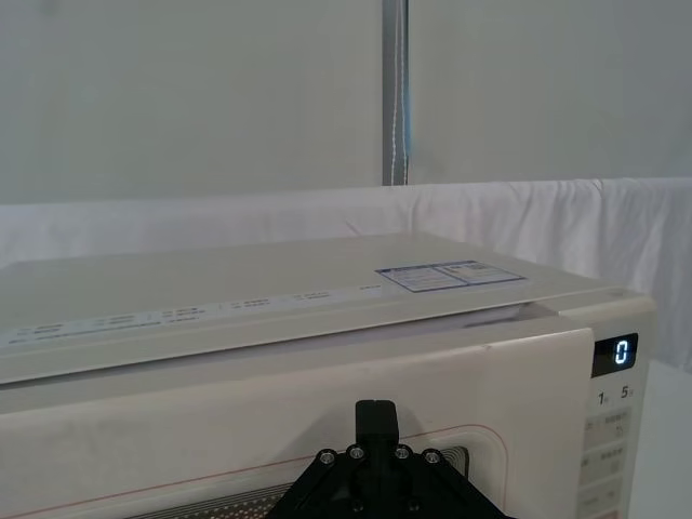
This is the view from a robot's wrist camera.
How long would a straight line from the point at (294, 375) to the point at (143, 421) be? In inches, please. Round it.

2 inches or so.

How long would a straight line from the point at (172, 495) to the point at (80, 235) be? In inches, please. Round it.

15 inches or so.

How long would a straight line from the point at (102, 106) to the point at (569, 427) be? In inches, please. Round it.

29 inches or so.

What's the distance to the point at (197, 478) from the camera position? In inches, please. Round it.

7 inches.

